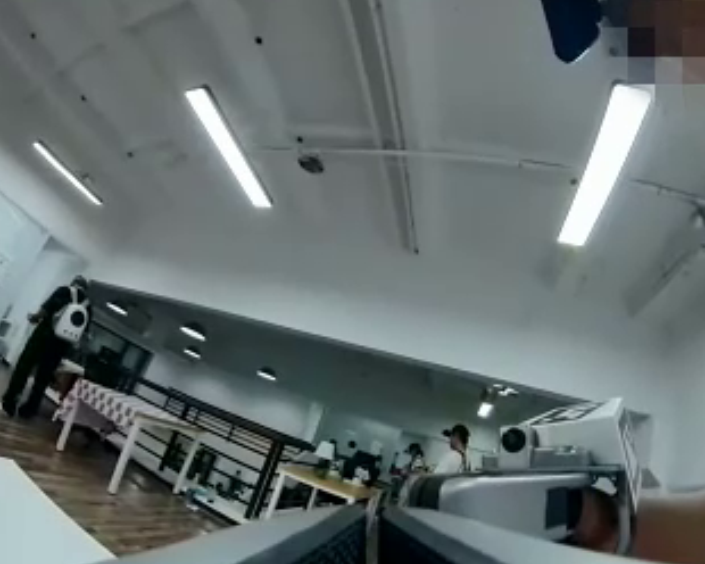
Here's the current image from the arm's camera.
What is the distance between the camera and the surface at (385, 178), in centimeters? 304.8 centimeters
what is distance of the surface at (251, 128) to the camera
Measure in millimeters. 3382 millimeters
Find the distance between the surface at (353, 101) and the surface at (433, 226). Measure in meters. 1.409 meters
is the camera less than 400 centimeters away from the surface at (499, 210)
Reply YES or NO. YES
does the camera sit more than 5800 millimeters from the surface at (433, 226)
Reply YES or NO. NO
